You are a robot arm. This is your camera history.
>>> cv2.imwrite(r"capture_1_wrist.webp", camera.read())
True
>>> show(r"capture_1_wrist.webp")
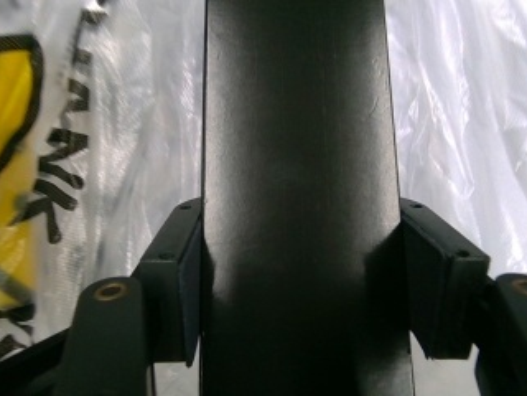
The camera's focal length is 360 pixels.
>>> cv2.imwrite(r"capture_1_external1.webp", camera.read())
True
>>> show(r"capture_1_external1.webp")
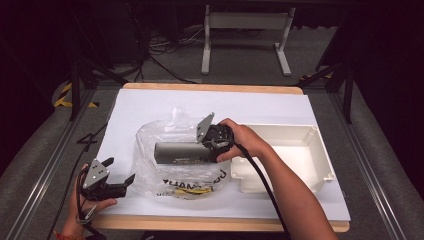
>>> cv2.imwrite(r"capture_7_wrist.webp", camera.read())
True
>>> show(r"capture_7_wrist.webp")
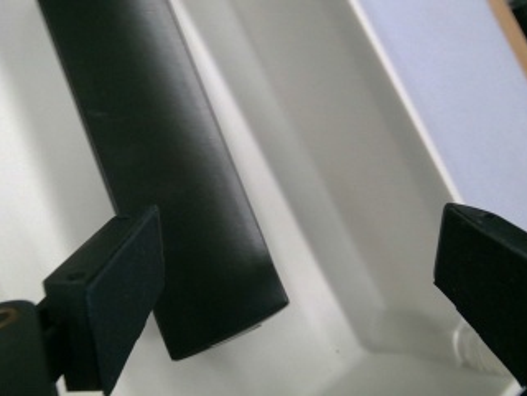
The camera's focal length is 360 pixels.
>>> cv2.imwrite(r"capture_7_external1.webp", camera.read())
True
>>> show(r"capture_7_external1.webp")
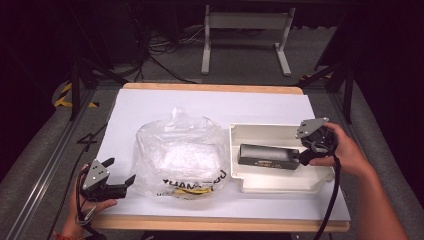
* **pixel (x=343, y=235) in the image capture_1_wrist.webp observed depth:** 75 mm.
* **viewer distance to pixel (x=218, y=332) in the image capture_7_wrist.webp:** 131 mm.
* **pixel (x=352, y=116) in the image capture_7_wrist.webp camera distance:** 178 mm.
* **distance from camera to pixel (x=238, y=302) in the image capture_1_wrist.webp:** 73 mm.
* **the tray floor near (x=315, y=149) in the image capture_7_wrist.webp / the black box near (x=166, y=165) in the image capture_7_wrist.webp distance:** 103 mm.
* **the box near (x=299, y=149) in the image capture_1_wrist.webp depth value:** 78 mm.
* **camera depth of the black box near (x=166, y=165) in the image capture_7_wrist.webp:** 135 mm.
